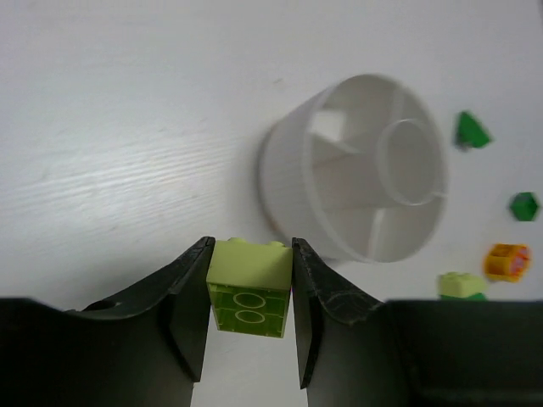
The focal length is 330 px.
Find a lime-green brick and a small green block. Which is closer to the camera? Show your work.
Lime-green brick: at (249, 275), depth ≈ 13.7 cm
Small green block: at (524, 205), depth ≈ 47.8 cm
Compare the depths: 13.7 < 47.8
Closer to the camera: lime-green brick
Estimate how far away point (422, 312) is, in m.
0.033
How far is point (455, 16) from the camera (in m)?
0.464
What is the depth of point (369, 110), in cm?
29.0
